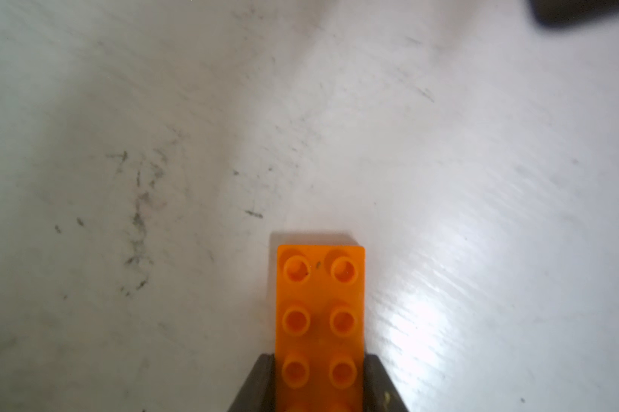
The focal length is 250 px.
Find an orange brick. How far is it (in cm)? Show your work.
Location: (321, 273)
Endpoints: (276, 341), (363, 342)
Apparent size = √((363 − 276)² + (342 − 341)²) = 87 px
Physical size ≈ 3.0 cm
Distance = focal length × physical size / apparent size = 250 × 3.0 / 87 = 8.6 cm
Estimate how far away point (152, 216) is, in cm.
9.7
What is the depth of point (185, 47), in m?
0.095
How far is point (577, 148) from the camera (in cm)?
9.5
